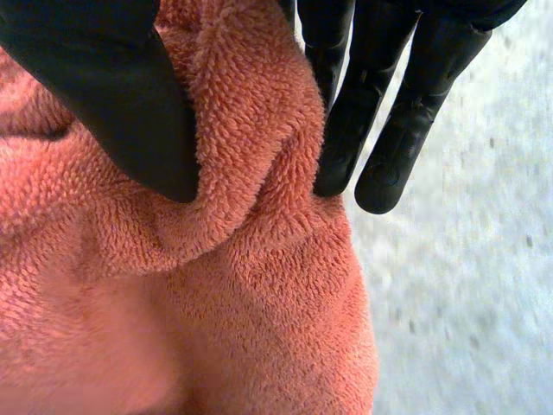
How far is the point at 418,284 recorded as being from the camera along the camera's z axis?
0.442 meters

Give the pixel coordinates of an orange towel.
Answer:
[217,303]

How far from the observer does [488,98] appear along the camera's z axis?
45.7cm

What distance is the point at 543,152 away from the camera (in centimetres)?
43.4

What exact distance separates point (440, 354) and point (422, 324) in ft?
0.134

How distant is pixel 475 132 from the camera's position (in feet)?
1.490

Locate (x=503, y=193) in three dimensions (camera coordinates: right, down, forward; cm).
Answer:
(29.8, -1.5, 43.7)

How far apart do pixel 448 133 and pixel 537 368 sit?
1.012ft

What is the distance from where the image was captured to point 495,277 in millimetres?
425

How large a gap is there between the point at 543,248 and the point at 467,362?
6.72 inches

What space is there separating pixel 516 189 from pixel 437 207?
0.324 ft

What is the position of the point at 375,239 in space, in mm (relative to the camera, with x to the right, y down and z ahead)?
(138, 47, 461)

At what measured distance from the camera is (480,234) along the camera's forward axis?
1.429 feet

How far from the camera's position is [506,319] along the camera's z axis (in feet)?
1.367

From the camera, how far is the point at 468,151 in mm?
452
